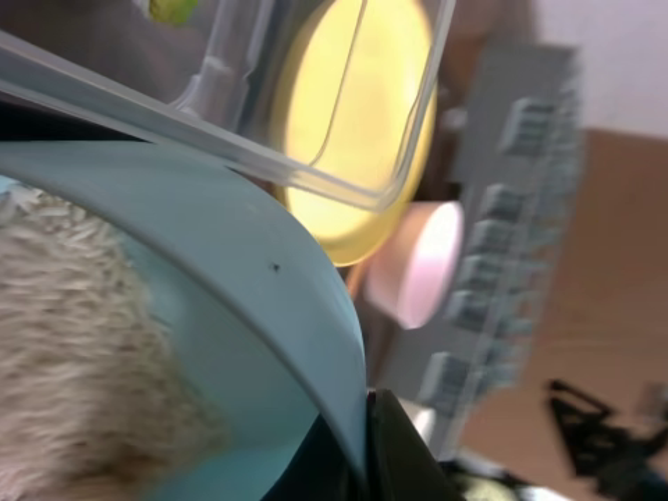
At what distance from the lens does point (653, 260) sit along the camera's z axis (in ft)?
3.146

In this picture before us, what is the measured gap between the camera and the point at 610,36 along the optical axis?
2.299 ft

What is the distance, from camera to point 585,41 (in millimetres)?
734

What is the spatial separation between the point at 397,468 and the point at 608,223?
112.9 cm

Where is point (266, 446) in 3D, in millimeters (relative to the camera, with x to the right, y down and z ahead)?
(-21, 62, 145)

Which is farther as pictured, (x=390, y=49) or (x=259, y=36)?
(x=390, y=49)

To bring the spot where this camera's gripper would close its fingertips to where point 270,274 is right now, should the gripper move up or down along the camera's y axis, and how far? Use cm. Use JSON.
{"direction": "up", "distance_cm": 2.9}

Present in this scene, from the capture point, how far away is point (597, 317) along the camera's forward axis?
990 millimetres

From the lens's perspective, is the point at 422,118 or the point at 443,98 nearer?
the point at 422,118

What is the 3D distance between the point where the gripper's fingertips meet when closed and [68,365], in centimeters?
9.0

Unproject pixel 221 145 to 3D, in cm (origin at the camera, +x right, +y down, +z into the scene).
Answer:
(-5.4, -5.1, 22.0)

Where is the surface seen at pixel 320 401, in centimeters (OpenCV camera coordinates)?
(-0.2, 2.4, 7.1)

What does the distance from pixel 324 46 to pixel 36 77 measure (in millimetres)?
153

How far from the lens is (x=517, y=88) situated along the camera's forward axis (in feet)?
1.529

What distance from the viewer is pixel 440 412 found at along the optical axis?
0.472 m

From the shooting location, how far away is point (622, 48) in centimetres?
72.0

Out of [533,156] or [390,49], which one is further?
[533,156]

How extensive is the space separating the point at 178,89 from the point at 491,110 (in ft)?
1.234

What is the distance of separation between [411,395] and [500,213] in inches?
8.54

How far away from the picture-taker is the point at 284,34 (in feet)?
0.769

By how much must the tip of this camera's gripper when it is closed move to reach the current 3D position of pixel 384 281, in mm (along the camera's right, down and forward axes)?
(38, -8, 279)

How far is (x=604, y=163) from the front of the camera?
40.39 inches

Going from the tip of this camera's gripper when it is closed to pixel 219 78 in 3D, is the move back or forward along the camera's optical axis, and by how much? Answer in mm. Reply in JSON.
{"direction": "forward", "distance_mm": 114}

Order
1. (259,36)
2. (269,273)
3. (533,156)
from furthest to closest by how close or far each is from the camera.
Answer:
(533,156) > (259,36) > (269,273)

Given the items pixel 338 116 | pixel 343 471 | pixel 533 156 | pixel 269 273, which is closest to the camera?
pixel 343 471

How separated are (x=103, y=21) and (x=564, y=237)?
1.074m

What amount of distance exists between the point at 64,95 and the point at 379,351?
15.29 inches
